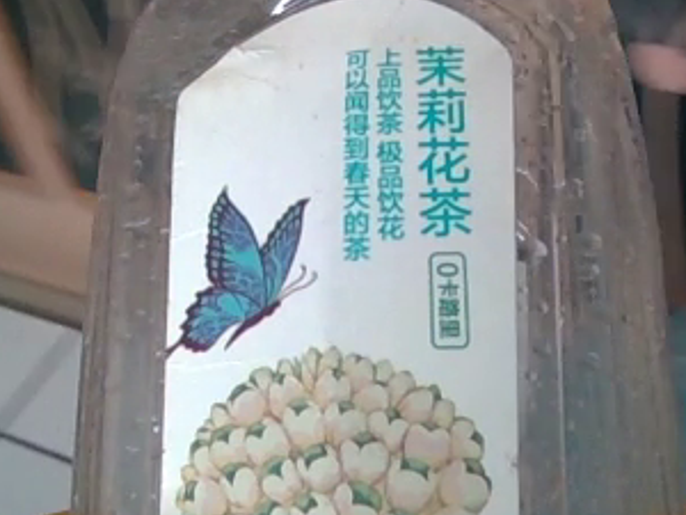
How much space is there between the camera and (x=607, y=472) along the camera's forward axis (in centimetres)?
6.9

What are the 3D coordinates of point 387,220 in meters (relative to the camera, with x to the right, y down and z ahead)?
(0.004, -0.003, 0.071)

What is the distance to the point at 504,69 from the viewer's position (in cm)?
7.4

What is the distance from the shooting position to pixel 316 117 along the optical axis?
0.074 metres

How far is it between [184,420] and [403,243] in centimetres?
2.2

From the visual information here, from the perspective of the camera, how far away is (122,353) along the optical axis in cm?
7.5

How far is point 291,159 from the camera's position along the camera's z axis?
7.4 centimetres

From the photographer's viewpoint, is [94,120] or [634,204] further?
[94,120]

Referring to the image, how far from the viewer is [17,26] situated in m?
0.547

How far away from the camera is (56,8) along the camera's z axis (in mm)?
521

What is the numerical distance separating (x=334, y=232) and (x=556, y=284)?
0.018 metres

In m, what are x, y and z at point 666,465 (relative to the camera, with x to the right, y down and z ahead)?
(0.026, 0.017, 0.074)

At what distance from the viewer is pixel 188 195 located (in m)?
0.076

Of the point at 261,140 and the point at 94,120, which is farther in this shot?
the point at 94,120

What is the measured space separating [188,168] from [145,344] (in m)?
0.015

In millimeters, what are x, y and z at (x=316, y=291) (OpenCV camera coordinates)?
(-2, 3, 71)

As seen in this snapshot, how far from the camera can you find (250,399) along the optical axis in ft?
0.228

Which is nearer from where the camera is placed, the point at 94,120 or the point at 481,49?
the point at 481,49

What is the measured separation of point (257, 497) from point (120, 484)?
1.3 centimetres

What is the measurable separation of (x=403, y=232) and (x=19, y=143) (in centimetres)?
61.7

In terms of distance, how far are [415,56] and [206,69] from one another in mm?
19
